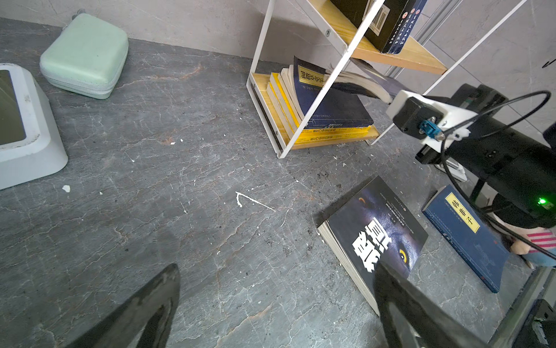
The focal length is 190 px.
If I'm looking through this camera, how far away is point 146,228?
24.0 centimetres.
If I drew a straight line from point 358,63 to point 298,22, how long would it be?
35.9 centimetres.
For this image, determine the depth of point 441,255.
39.2 centimetres.
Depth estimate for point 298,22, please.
53.5 centimetres.
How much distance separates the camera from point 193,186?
28.8 centimetres.
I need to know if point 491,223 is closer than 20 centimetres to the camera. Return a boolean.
False
